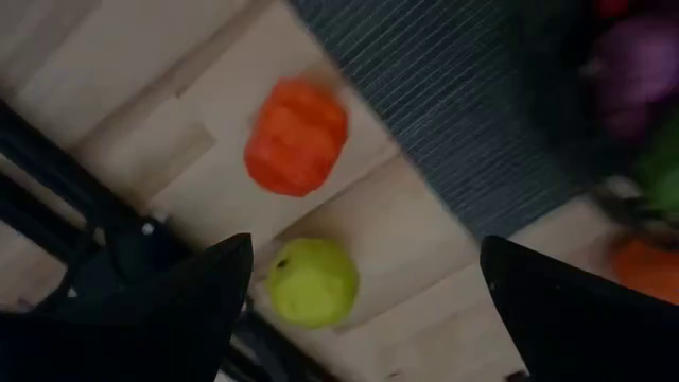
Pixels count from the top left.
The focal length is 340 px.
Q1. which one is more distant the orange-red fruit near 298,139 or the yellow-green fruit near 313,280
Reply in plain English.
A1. Farther: the yellow-green fruit

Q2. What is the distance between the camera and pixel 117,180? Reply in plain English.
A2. 27.8 centimeters from the camera.

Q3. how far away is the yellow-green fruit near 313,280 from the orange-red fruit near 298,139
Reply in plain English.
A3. Straight line: 11.3 centimeters.

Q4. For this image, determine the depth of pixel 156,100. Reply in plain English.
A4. It's 24.9 centimeters away.

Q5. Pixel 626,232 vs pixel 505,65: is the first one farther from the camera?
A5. yep

